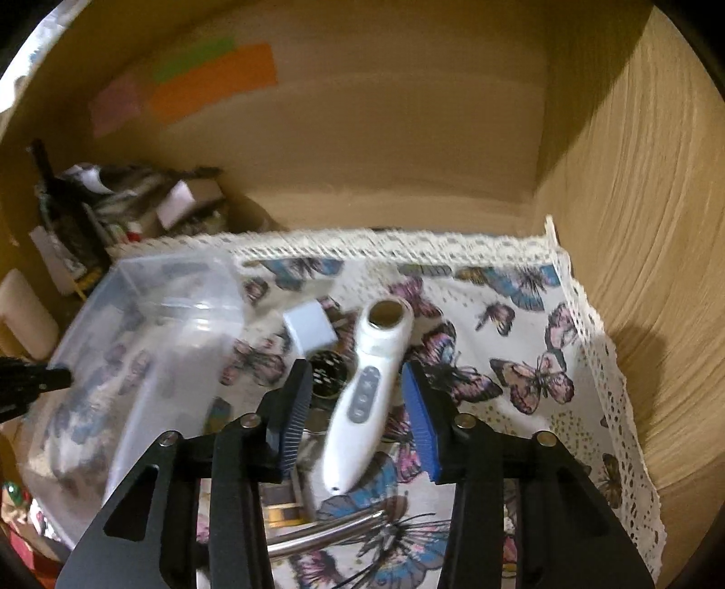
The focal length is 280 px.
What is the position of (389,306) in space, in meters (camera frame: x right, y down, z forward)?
(0.025, 0.004, 0.210)

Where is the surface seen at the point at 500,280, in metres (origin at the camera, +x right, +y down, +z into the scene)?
(0.147, -0.021, 0.257)

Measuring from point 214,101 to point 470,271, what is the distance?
37.8cm

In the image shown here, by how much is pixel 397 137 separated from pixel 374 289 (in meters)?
0.182

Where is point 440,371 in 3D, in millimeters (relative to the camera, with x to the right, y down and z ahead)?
(65, 54, 201)

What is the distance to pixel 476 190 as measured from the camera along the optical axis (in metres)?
0.311

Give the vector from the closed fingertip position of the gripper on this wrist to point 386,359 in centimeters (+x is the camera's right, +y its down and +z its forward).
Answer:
(2.1, 0.4, 6.2)

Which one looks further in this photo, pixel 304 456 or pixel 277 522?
pixel 304 456

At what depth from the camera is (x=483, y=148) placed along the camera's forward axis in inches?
10.70

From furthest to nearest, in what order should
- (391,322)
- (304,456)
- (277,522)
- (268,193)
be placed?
(268,193), (391,322), (304,456), (277,522)

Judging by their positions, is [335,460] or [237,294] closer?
[335,460]

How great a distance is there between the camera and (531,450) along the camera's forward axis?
0.204 feet

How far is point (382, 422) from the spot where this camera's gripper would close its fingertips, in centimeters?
5.7

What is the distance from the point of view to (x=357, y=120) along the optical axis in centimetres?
27.6

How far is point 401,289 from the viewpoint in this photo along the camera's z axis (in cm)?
26.3

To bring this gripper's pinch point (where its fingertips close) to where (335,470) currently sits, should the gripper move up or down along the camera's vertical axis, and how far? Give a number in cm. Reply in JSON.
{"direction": "down", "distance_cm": 6.4}

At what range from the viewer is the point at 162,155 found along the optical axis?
0.314 metres

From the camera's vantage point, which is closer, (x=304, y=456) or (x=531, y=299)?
(x=304, y=456)

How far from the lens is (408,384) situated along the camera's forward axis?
0.105m

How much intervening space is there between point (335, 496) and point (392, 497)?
35 millimetres

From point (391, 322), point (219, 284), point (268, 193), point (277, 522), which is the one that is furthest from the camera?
point (268, 193)

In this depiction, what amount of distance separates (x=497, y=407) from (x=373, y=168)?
0.951 ft

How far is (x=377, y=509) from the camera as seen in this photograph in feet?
0.437

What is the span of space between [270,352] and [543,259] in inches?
11.39

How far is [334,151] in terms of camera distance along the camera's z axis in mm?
307

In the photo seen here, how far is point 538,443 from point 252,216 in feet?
1.354

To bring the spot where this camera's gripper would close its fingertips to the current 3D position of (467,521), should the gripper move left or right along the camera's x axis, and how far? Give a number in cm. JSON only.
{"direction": "right", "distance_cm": 2.2}
